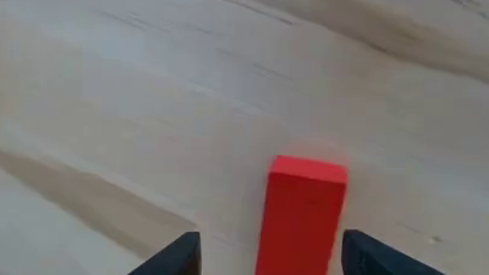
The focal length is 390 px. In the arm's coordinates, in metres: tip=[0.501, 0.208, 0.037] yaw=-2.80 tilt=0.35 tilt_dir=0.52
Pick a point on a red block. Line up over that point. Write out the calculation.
Red block: at (297, 252)
Spot straight below the gripper: (293, 213)
Error right in the picture ≈ 0.002 m
Error up in the picture ≈ -0.015 m
Picture right, in the arm's axes = (cos(yaw), sin(yaw)) = (cos(-2.80), sin(-2.80)) = (-0.942, -0.335)
Picture up, in the arm's axes = (-sin(yaw), cos(yaw)) = (0.335, -0.942)
Move = error right × picture right + error up × picture up = 0.002 × (-0.942, -0.335) + (-0.015) × (0.335, -0.942) = (-0.007, 0.013) m
New position = tip + move = (0.501, 0.208) + (-0.007, 0.013) = (0.494, 0.221) m
Distance to move = √((-0.007)² + 0.013²) = 0.015 m
Lined up before the move (within 0.02 m)? 0.015 < 0.02, so yes
